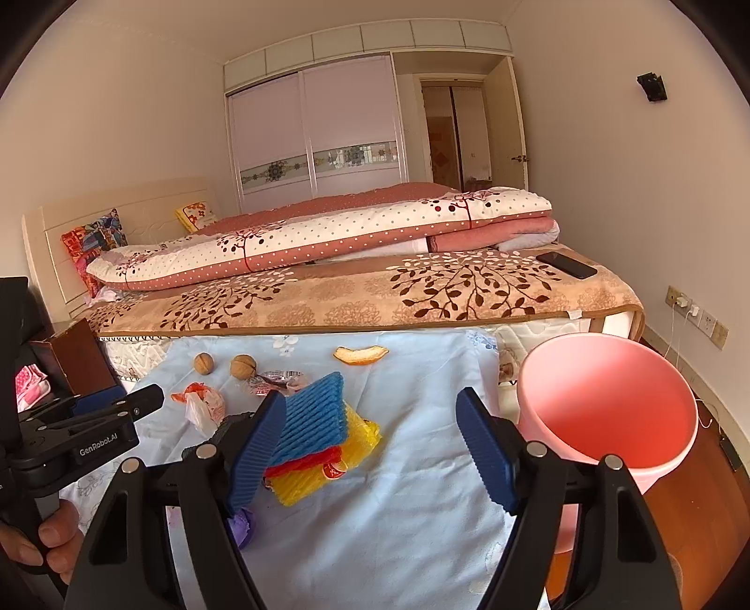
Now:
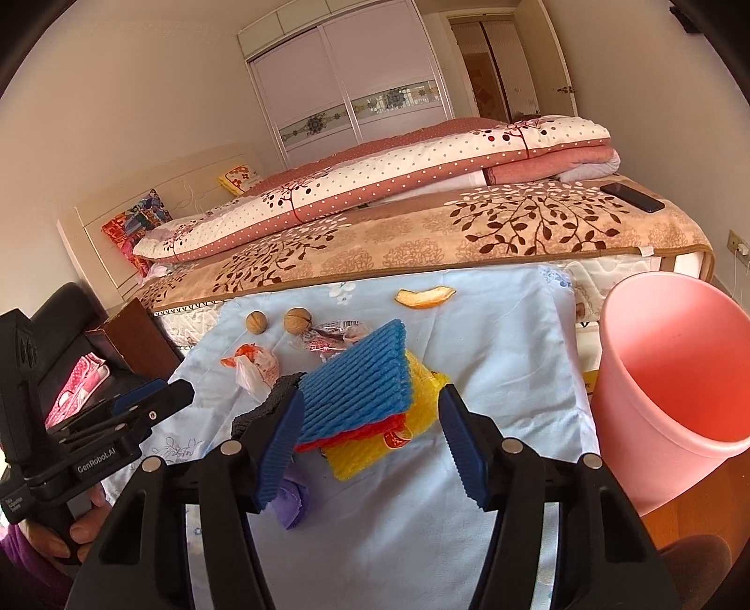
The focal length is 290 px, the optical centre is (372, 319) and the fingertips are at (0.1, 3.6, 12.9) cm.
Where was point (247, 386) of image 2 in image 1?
[196, 422]
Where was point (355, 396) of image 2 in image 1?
[301, 431]
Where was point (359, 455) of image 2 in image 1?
[301, 484]
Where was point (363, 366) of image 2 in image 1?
[308, 407]
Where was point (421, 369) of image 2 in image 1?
[355, 416]
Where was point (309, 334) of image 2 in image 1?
[255, 380]
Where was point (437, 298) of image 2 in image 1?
[371, 357]
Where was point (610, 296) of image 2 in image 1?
[528, 356]
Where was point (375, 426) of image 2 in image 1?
[316, 457]
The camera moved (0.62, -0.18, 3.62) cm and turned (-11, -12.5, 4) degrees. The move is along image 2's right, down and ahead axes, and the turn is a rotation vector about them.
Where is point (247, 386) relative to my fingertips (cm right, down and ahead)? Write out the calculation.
Match in image 1: (196, 422)
Lens distortion: too large to triangulate
Estimated depth ≈ 27.5 cm
Right of the camera ≈ -12.9 cm
Down from the camera ≈ 7.0 cm
From the fingertips = (right, down, depth) - fingertips = (-12.9, 7.0, 27.5) - (0.1, 3.6, 12.9) = (-13.0, 3.4, 14.6) cm
Between the fingers? no
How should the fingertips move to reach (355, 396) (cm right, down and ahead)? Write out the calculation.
Match in image 1: (301, 431)
Lens distortion: too large to triangulate
Estimated depth ≈ 14.5 cm
Right of the camera ≈ -0.9 cm
Down from the camera ≈ 4.0 cm
From the fingertips = (right, down, depth) - fingertips = (-0.9, 4.0, 14.5) - (0.1, 3.6, 12.9) = (-1.0, 0.4, 1.6) cm
Between the fingers? maybe
